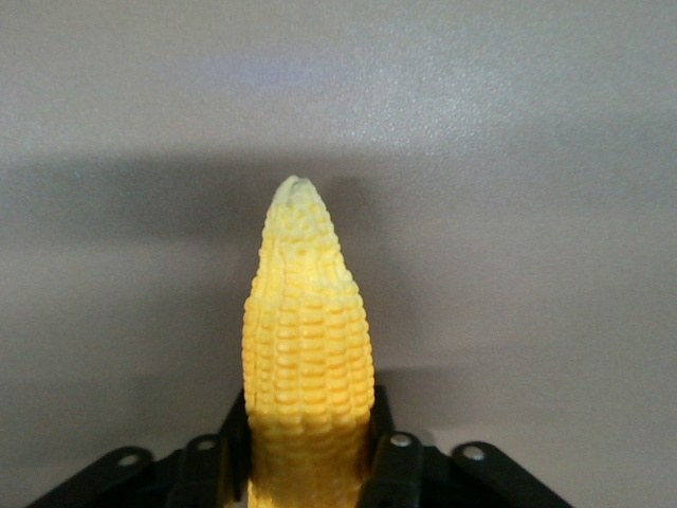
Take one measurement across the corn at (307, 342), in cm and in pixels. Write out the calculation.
Actual size: about 3.9 cm
Edge pixels: (243, 345), (370, 340)
Apparent size = sqrt((370 - 243)^2 + (345 - 340)^2) = 127 px
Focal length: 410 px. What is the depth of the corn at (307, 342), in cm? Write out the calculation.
Depth = focal length * actual size / apparent size = 410 * 3.9 / 127 = 12.6 cm
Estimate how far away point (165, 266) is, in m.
0.145
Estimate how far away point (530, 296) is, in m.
0.153
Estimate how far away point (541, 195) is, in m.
0.143
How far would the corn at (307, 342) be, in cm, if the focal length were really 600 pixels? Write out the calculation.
Depth = focal length * actual size / apparent size = 600 * 3.9 / 127 = 18.4 cm
